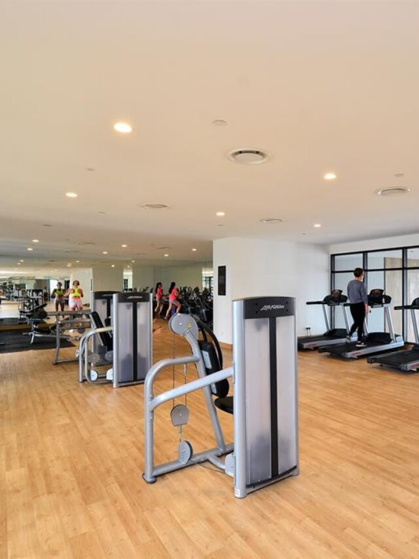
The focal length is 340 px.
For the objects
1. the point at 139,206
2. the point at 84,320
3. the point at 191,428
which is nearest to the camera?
the point at 191,428

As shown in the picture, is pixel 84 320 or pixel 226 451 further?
pixel 84 320

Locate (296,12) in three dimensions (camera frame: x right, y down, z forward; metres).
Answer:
(0.37, -1.12, 1.43)

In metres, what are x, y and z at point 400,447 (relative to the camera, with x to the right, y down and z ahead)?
(1.66, 1.46, 2.94)

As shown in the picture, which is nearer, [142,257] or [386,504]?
[386,504]

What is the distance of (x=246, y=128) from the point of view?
2492 millimetres

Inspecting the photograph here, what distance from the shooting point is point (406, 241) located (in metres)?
8.06

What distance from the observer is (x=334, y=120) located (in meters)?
2.38

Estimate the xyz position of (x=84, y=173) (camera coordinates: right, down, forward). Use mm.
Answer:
(-1286, -1087, 3498)

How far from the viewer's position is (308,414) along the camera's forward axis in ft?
12.3

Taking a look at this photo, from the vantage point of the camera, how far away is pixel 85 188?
13.1 feet

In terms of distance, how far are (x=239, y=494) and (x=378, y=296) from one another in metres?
6.24

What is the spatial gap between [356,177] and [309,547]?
326 cm

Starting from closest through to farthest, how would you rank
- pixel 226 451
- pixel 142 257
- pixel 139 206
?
pixel 226 451 < pixel 139 206 < pixel 142 257

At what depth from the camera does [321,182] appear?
3.80 metres

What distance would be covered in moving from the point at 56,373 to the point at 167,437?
3.19 meters

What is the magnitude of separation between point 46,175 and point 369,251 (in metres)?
7.98

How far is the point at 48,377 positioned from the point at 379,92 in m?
5.55

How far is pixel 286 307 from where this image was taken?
8.09 ft

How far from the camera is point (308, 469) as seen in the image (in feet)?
8.63

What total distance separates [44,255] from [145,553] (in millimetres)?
12376

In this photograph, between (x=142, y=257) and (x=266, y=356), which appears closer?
(x=266, y=356)

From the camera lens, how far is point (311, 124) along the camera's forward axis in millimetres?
2430
